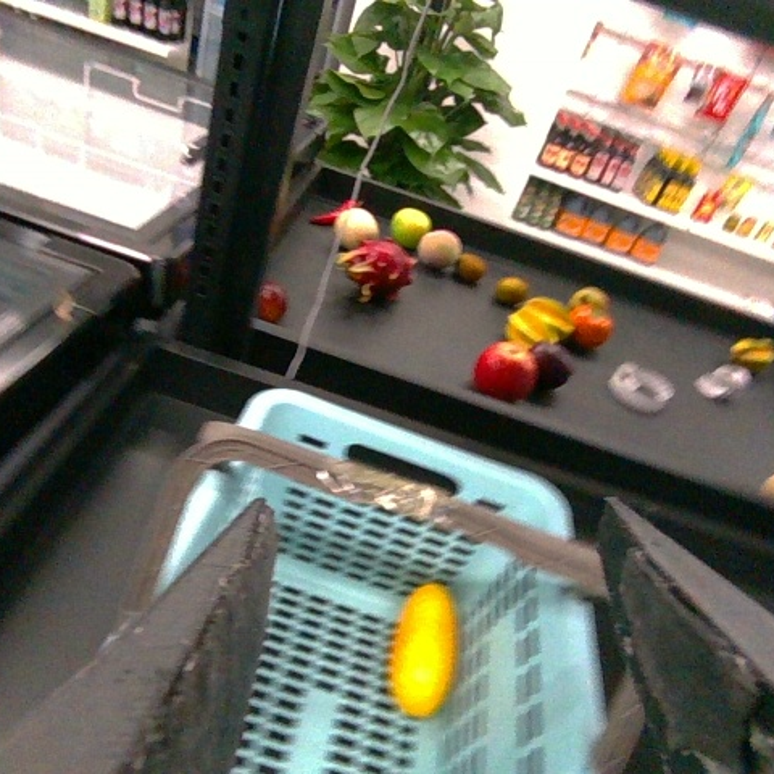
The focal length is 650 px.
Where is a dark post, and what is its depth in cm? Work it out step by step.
Position in the image: (241, 162)
Opposite edges: (205, 163), (282, 180)
Size in pixels = sqrt((282 - 205)^2 + (180 - 163)^2) = 79 px
Actual size ≈ 8.3 cm
Depth = focal length * actual size / size in pixels = 650 * 8.3 / 79 = 68.3 cm
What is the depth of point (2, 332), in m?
0.59
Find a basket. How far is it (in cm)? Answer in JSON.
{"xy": [321, 631], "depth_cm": 61.5}
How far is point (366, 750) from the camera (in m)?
0.54
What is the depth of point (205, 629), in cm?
7.1
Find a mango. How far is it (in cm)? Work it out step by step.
Position in the image: (424, 650)
Opposite edges: (424, 584), (424, 718)
Size in pixels = 718 - 584 = 134 px
Actual size ≈ 11.9 cm
Depth = focal length * actual size / size in pixels = 650 * 11.9 / 134 = 57.7 cm
